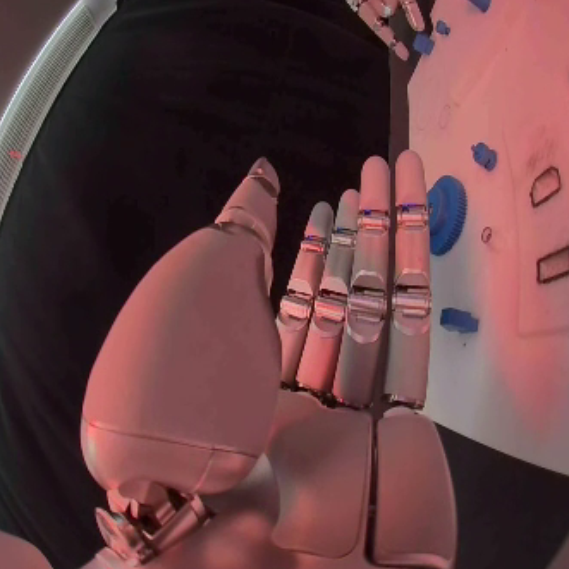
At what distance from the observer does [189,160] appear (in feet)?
2.332

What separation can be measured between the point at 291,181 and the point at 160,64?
0.738 metres

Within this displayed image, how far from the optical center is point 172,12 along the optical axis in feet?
2.475

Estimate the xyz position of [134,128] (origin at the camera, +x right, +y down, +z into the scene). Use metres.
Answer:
(-0.577, -0.489, 0.701)

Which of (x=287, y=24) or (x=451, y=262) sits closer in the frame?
(x=451, y=262)

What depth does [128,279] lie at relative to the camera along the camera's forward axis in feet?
2.197

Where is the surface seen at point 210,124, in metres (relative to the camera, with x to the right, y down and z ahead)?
(-0.256, -0.458, 0.723)

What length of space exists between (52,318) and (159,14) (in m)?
1.304

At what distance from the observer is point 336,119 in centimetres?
74.6

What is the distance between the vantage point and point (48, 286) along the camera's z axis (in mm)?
630

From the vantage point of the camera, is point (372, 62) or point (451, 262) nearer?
point (451, 262)

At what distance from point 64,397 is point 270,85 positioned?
1.276m

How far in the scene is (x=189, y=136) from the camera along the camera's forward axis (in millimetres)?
716

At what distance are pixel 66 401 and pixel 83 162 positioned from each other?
79.8 cm

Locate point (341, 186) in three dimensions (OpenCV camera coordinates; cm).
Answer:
(19.0, -25.1, 72.9)

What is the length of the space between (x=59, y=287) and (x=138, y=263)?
39.6 cm

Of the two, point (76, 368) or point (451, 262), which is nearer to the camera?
point (451, 262)

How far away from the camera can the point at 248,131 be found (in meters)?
0.730

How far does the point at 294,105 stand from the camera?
29.28 inches

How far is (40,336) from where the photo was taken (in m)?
0.614

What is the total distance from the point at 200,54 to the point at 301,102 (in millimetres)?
482
